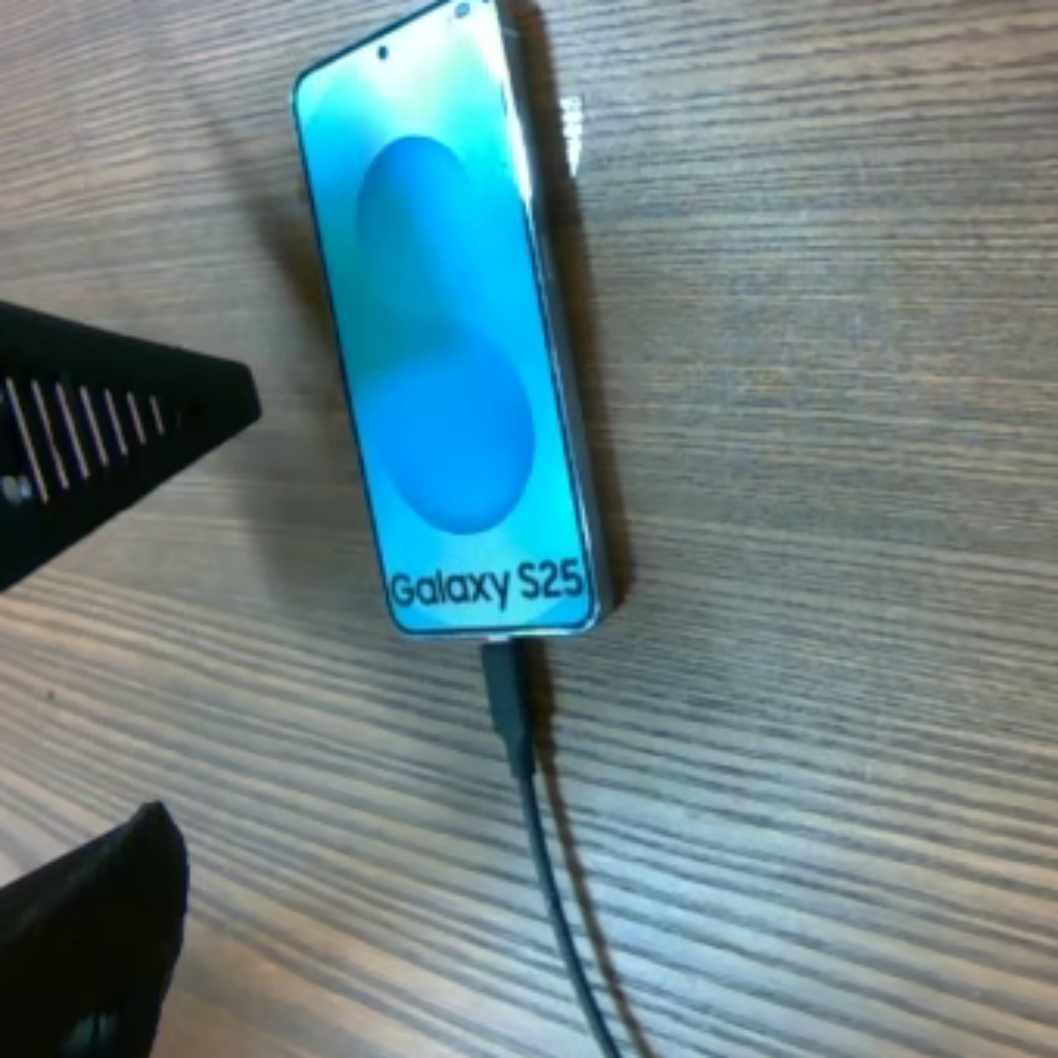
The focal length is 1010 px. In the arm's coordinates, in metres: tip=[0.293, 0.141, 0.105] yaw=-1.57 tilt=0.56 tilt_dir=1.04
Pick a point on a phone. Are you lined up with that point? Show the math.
Phone: at (415, 138)
Going straight down, the gripper lands at: (958, 604)
Offset right in the picture ~ -0.127 m
Offset up in the picture ~ 0.096 m
Picture right, in the arm's axes = (cos(yaw), sin(yaw)) = (cos(-1.57), sin(-1.57)) = (0.001, -1.000)
Picture up, in the arm's axes = (-sin(yaw), cos(yaw)) = (1.000, 0.001)
Move = offset right * picture right + offset up * picture up = -0.127 * (0.001, -1.000) + 0.096 * (1.000, 0.001) = (0.096, 0.127) m
Target = tip + move = (0.293, 0.141) + (0.096, 0.127) = (0.389, 0.268) m
Distance to move = sqrt(0.096**2 + 0.127**2) = 0.159 m
Lined up (within 0.02 m)? 0.159 >= 0.02, so no
